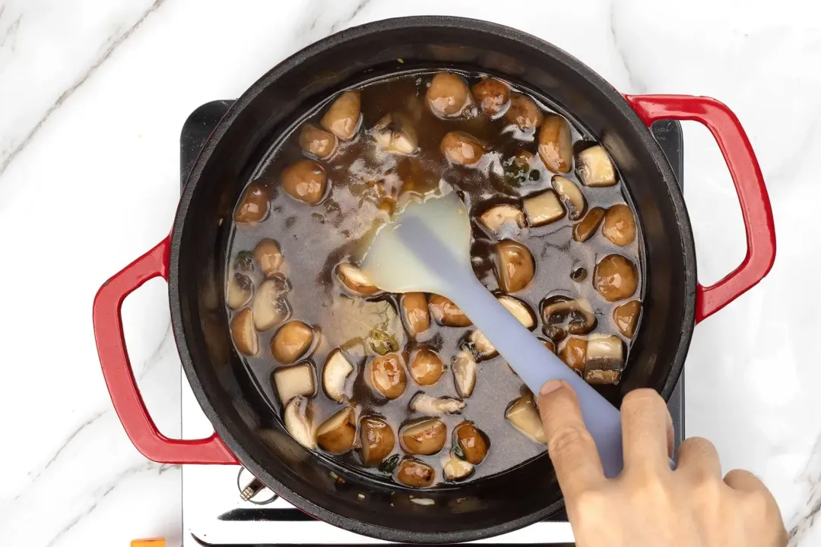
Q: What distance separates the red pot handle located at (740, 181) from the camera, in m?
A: From the viewpoint of this photo, the red pot handle located at (740, 181) is 0.426m away.
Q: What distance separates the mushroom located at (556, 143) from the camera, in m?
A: From the viewpoint of this photo, the mushroom located at (556, 143) is 0.469m away.
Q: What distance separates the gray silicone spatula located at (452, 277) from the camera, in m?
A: From the viewpoint of this photo, the gray silicone spatula located at (452, 277) is 0.456m away.
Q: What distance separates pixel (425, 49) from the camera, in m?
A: From the viewpoint of this photo, pixel (425, 49) is 0.468m away.
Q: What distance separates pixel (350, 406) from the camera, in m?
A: From the viewpoint of this photo, pixel (350, 406) is 0.475m away.
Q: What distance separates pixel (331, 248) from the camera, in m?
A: From the viewpoint of this photo, pixel (331, 248) is 0.472m away.
